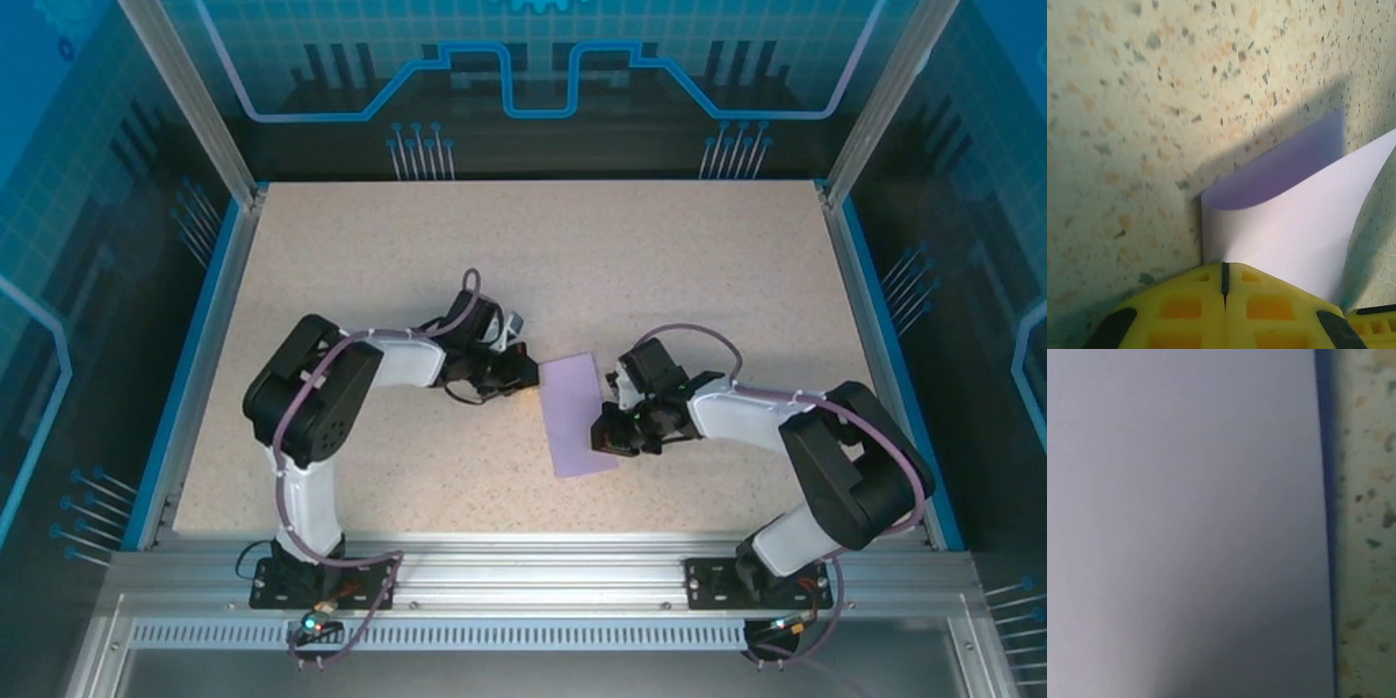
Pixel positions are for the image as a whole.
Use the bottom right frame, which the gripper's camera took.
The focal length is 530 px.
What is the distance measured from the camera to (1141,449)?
0.075m

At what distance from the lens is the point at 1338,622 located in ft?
0.225

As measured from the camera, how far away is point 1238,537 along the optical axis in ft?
0.234

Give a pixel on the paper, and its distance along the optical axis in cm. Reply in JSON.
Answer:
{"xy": [1094, 517], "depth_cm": 8.1}

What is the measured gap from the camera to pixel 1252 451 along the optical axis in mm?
68

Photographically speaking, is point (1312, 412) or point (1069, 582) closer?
point (1312, 412)

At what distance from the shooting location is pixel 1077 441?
7.9 centimetres

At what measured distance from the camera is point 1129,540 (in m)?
0.079

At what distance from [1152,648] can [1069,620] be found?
0.057ft

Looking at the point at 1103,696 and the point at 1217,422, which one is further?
the point at 1103,696

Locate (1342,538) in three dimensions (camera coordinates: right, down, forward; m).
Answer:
(0.014, 0.002, 0.066)

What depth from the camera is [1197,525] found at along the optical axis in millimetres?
73

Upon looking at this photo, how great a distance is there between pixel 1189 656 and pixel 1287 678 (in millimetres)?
15

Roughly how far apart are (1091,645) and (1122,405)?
0.041m

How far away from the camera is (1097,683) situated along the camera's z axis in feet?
0.295

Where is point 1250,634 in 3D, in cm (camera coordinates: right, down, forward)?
(0.4, 1.6, 7.4)
